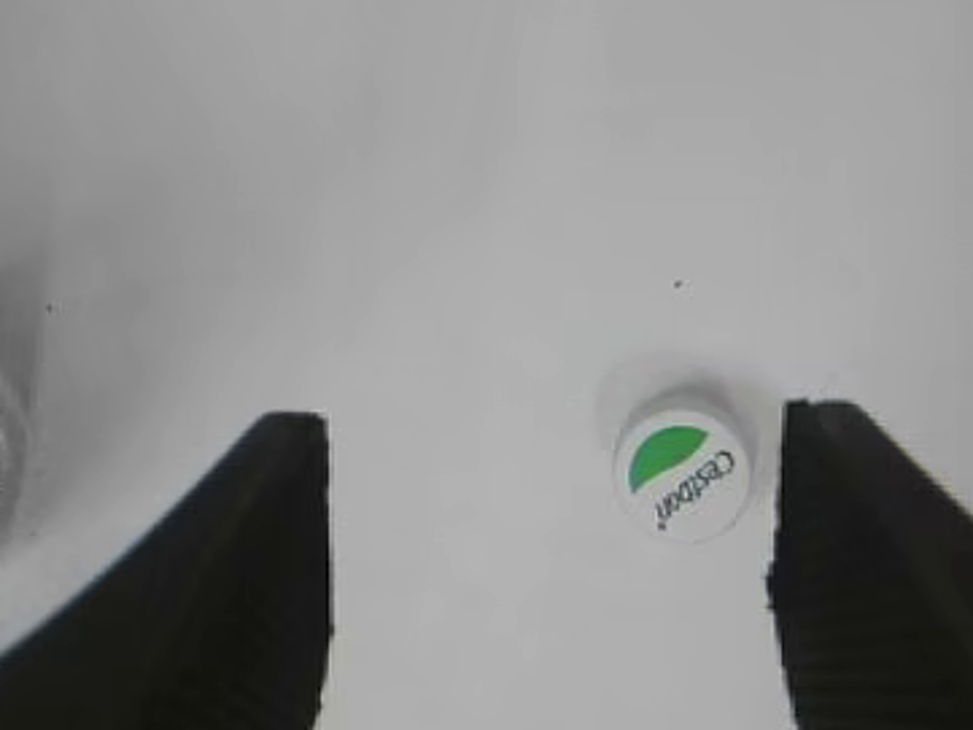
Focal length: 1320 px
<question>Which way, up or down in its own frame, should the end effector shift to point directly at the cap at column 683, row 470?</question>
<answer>down</answer>
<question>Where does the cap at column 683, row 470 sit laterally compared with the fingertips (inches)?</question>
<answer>1.2 inches to the right</answer>
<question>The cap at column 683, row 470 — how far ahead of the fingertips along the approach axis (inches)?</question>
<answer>5.6 inches</answer>
